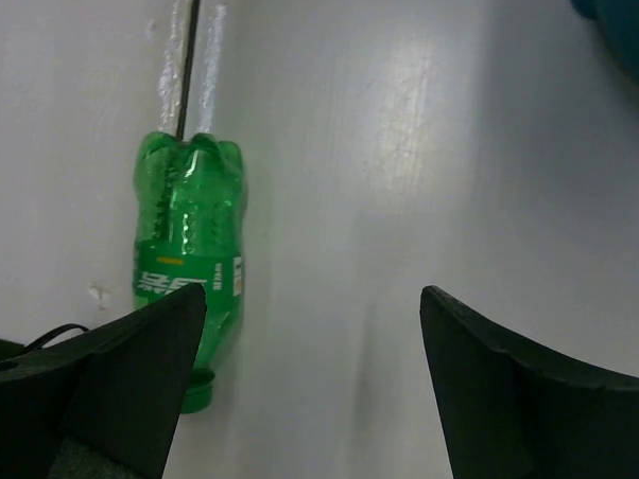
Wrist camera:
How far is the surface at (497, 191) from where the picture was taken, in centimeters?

25.9 cm

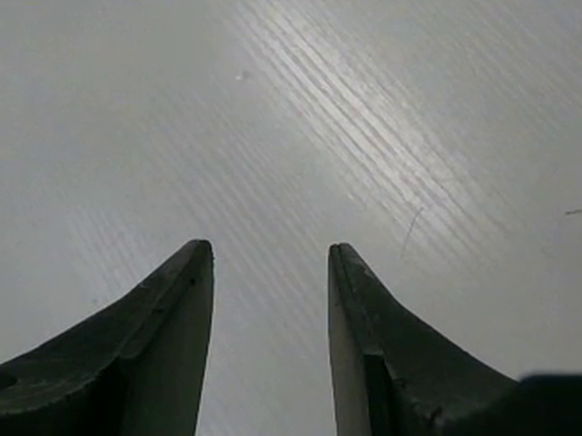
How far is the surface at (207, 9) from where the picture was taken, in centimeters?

32.9 cm

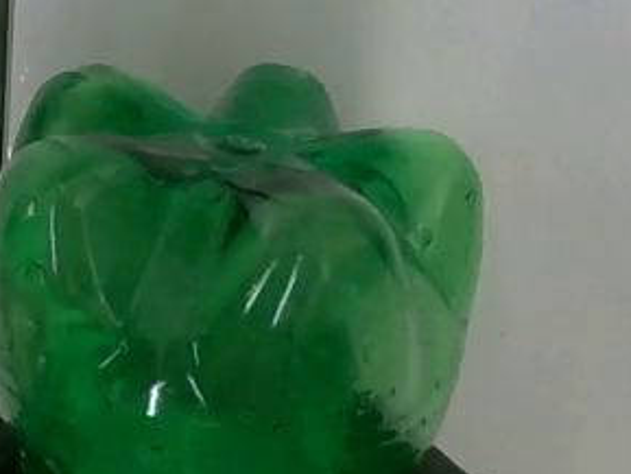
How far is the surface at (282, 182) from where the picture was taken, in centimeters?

9.2 cm

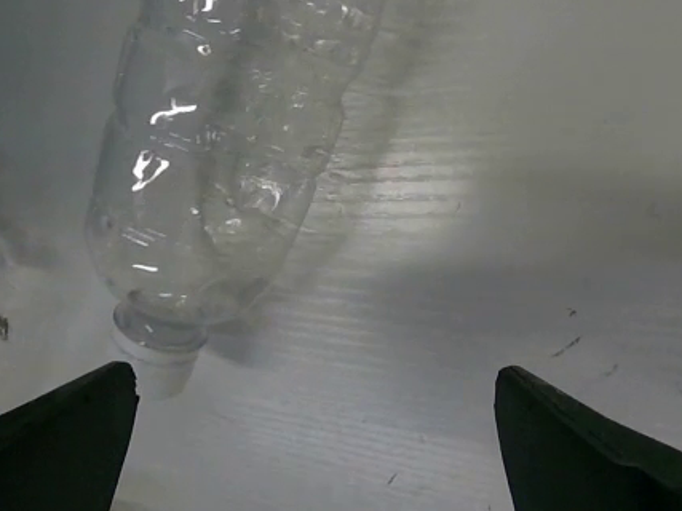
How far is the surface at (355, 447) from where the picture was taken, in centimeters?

22.9 cm

